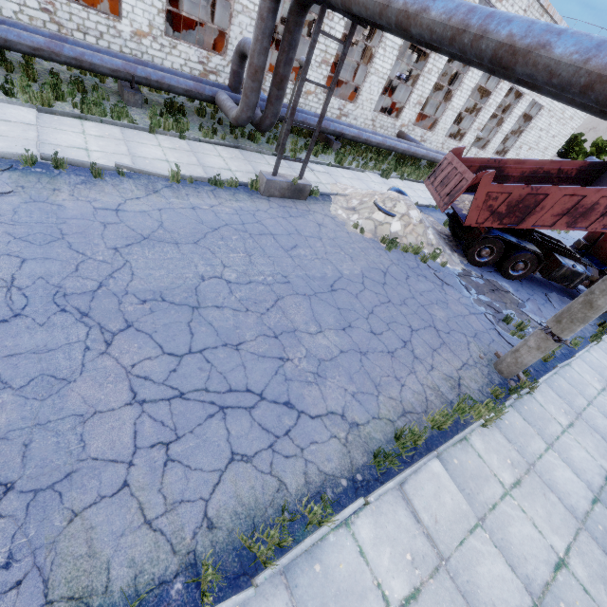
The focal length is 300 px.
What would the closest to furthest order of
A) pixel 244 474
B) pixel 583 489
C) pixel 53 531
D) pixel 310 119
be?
pixel 53 531, pixel 244 474, pixel 583 489, pixel 310 119

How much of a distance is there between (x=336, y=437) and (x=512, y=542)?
3009 millimetres

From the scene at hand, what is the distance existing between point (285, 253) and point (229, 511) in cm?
573

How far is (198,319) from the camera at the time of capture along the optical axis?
5406mm

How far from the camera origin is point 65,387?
389cm

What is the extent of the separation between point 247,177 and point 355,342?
713cm

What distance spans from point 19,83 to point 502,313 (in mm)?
16205

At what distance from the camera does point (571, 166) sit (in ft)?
38.9

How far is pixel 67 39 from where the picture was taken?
1005 cm

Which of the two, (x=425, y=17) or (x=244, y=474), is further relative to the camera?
(x=425, y=17)

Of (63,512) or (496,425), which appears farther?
(496,425)

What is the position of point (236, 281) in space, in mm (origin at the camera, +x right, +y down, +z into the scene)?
(-1425, -475, 6469)

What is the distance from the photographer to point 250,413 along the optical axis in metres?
4.51

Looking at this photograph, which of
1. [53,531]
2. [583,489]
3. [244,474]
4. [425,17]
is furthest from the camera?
[583,489]

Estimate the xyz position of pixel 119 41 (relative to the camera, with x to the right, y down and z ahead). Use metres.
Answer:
(-7.87, -11.19, 12.95)

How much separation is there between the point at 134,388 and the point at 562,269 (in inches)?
562

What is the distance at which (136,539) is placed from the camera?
3131 millimetres

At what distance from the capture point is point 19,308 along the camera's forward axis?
14.4ft

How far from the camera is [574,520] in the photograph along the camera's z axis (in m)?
5.20

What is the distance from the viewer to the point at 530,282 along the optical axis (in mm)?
13055

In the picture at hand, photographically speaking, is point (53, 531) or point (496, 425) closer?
point (53, 531)

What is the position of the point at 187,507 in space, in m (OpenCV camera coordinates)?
(-1.32, 2.33, 3.46)

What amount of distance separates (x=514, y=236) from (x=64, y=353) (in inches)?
546
